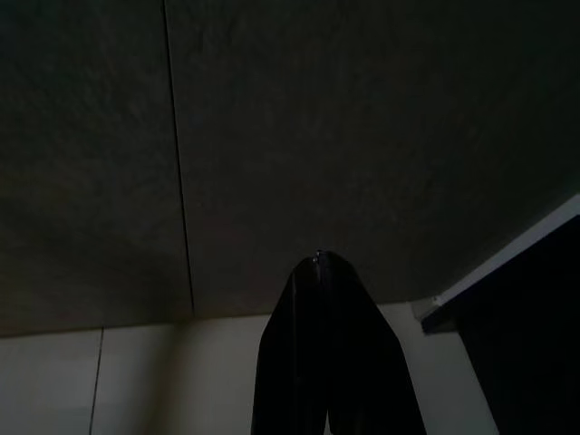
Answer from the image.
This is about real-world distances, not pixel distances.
est. distance the point at (x=371, y=232) to the point at (x=180, y=225) - 26.2 cm.
d(the point at (x=270, y=142), the point at (x=58, y=249)) - 30.3 cm.
depth reading for the point at (x=58, y=249) - 44.0 cm.
the point at (x=180, y=225) or the point at (x=529, y=43) in front - The point at (x=529, y=43).
depth to the point at (x=371, y=232) - 52.4 cm.
lens-to-point at (x=230, y=269) distance - 55.6 cm.
depth of the point at (x=343, y=220) - 48.5 cm.
range the point at (x=230, y=269) to the point at (x=343, y=220) - 19.3 cm.
